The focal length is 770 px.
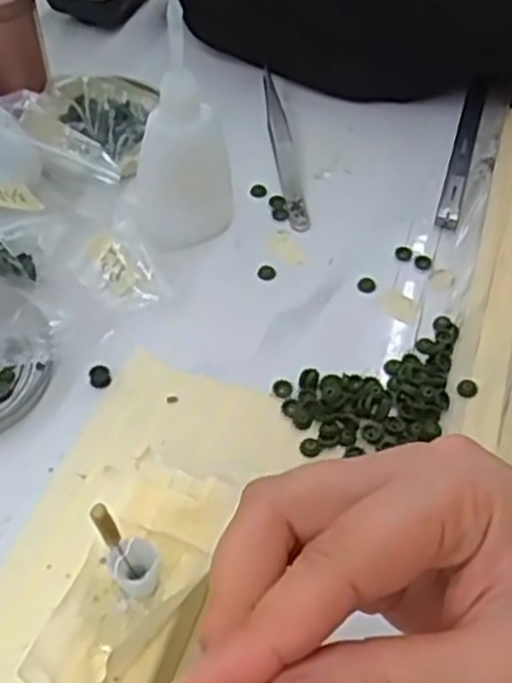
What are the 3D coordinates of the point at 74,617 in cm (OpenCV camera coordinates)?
(-5.3, 8.1, 22.6)

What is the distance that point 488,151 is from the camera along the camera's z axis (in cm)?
42.0

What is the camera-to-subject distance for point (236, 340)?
1.107ft

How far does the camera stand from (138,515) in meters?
0.248

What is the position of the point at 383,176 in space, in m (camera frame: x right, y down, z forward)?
(0.067, -0.087, 0.406)

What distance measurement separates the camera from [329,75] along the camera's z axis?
435mm

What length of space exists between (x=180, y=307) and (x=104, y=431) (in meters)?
0.068

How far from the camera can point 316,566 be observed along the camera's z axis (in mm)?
166

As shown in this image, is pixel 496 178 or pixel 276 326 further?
pixel 496 178

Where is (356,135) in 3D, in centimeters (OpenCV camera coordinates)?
(5.6, -11.4, 42.8)

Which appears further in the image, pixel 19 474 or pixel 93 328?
pixel 93 328

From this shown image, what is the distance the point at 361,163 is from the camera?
41.3cm

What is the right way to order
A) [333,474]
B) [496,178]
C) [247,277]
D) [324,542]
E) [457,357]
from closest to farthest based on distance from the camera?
1. [324,542]
2. [333,474]
3. [457,357]
4. [247,277]
5. [496,178]

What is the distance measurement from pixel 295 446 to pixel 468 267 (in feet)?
0.428

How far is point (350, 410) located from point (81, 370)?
11.2 centimetres

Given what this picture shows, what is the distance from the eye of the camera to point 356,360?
1.095 ft

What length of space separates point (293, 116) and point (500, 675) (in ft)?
1.100

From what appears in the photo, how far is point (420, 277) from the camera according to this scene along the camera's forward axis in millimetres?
362

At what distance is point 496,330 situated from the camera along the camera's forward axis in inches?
13.19

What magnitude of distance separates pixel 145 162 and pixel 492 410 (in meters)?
0.182

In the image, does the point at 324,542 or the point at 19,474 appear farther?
the point at 19,474

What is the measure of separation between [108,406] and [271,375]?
68 mm

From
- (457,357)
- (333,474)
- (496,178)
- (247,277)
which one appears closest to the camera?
(333,474)
